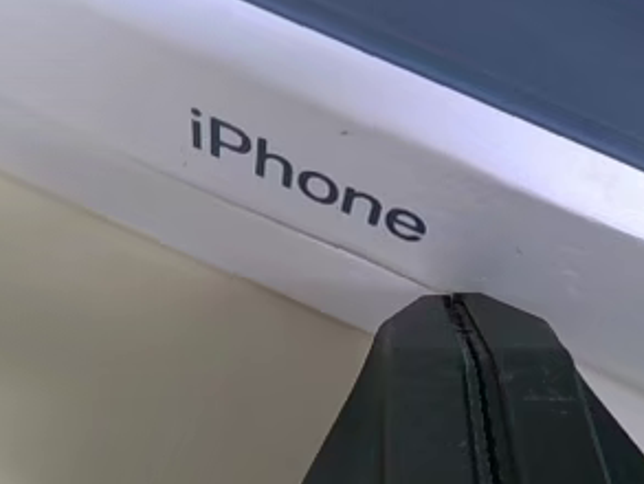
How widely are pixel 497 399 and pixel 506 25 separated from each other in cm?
4.0

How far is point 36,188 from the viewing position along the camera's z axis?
0.404 ft

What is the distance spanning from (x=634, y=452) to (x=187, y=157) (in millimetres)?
56

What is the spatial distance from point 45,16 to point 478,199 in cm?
4.7

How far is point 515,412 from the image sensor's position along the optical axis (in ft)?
0.23

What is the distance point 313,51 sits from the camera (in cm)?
8.2

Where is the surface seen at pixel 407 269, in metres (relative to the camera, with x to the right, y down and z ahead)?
(0.010, 0.003, 0.097)

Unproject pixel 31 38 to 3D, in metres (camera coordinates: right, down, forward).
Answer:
(-0.030, -0.021, 0.092)

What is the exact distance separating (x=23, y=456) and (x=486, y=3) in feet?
0.24

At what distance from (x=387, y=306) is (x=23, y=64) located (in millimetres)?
49

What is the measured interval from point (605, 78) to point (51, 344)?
2.92 inches

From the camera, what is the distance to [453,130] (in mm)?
80

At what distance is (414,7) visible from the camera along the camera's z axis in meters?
0.09

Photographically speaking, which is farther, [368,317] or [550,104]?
[368,317]

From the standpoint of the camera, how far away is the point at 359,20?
85 millimetres

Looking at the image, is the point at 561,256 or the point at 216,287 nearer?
the point at 561,256

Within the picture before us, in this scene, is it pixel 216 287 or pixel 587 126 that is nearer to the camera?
pixel 587 126

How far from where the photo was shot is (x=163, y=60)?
0.09m

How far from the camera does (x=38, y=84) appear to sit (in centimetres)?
9.8

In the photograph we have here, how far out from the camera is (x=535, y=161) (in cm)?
7.9

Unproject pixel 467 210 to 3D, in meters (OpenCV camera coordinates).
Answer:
(0.014, -0.003, 0.084)
